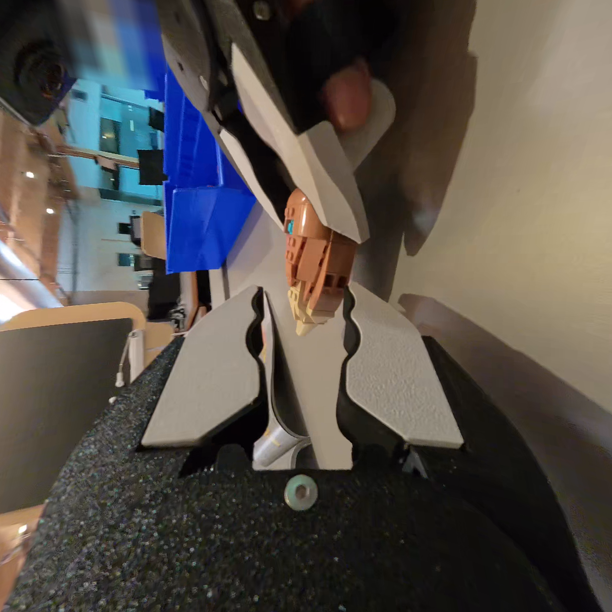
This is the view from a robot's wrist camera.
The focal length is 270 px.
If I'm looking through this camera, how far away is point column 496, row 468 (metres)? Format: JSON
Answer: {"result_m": 0.057}
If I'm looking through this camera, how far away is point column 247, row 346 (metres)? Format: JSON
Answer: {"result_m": 0.089}
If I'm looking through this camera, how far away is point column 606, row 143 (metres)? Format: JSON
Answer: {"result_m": 0.085}
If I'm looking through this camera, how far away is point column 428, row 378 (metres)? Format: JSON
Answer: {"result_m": 0.078}
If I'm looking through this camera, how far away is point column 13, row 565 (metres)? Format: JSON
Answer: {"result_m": 3.793}
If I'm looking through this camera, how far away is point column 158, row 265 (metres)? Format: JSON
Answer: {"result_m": 2.534}
